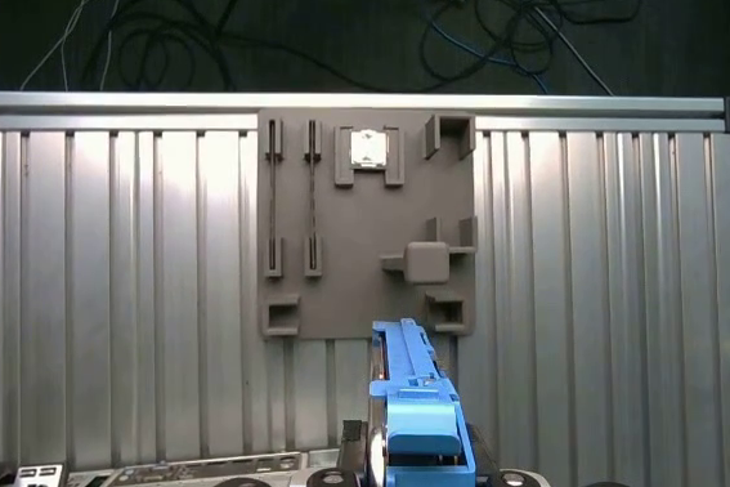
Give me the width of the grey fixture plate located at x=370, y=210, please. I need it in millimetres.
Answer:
About 199mm
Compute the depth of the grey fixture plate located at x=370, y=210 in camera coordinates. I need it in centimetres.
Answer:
About 48.3cm
